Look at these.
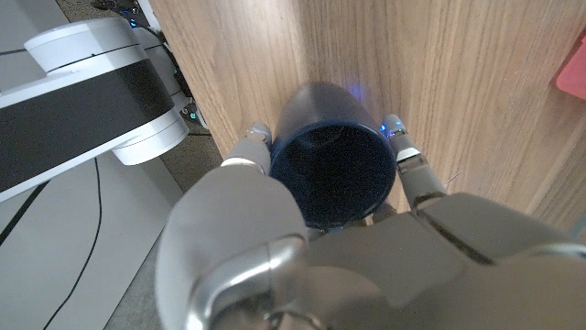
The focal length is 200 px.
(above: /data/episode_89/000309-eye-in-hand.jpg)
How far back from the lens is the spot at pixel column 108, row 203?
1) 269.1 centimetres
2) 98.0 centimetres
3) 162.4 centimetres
2
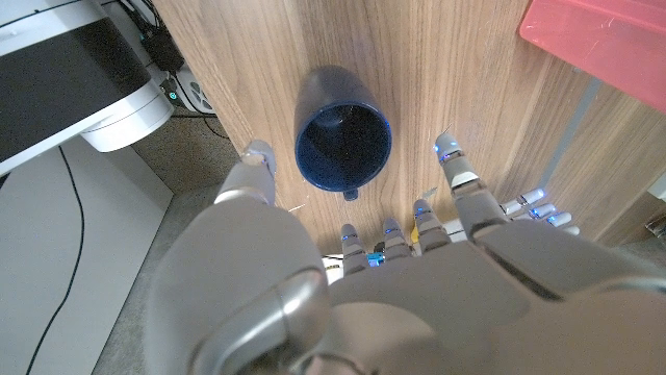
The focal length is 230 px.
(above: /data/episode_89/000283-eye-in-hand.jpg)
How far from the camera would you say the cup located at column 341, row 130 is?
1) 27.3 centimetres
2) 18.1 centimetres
1
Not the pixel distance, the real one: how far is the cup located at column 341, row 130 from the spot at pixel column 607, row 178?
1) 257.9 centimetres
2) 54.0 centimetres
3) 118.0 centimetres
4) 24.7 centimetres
2
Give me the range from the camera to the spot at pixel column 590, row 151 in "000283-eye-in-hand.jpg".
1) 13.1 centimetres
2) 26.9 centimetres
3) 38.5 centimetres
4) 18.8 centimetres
3
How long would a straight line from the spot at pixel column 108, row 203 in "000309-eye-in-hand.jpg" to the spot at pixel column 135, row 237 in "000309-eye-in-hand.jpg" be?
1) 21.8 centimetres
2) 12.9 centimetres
1
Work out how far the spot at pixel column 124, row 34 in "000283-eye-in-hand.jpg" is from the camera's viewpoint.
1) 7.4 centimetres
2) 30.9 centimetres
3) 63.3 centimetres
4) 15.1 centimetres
3
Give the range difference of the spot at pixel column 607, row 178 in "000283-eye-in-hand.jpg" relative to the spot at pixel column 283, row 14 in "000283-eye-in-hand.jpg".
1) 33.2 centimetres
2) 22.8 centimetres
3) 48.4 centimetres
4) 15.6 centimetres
2
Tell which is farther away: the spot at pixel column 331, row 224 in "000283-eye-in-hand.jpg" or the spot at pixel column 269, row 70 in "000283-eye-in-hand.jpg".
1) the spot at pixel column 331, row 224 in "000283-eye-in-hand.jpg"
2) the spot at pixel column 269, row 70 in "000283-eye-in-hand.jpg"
1
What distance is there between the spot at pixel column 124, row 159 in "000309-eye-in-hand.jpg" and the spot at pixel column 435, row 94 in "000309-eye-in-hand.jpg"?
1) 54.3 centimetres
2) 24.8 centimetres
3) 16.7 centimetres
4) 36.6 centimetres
1
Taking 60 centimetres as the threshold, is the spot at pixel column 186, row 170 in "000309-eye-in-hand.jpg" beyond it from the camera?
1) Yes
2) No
1
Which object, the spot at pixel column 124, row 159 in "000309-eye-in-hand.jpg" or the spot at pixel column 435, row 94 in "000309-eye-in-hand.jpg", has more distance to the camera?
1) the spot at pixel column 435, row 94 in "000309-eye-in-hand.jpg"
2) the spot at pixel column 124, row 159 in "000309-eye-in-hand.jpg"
2
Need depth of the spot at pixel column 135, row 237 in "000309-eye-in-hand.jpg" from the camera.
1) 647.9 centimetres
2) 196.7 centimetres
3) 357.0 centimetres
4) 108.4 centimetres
4
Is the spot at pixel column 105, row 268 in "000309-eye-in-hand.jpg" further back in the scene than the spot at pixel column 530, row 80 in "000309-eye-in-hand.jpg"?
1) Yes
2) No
1
